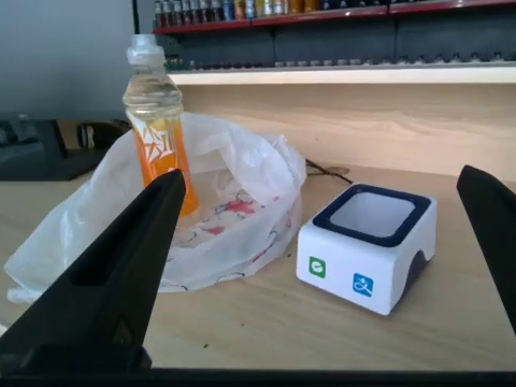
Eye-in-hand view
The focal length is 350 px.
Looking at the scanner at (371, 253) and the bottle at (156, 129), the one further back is the bottle.
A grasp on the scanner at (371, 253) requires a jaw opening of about 4.4 inches.
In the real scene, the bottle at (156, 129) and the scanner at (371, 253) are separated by 11.4 inches, point to point.
